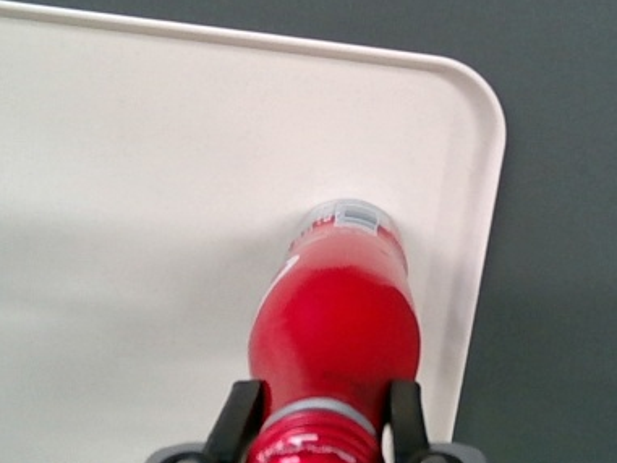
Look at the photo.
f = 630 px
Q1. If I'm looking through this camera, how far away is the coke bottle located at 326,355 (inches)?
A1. approx. 6.0 in

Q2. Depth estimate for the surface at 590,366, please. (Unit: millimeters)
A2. approx. 306 mm

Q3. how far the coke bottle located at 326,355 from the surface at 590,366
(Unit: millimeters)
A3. approx. 209 mm

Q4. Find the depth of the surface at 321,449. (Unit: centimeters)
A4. approx. 11.8 cm

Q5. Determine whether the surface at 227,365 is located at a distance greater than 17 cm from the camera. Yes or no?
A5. yes

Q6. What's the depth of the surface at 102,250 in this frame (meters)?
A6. approx. 0.301 m

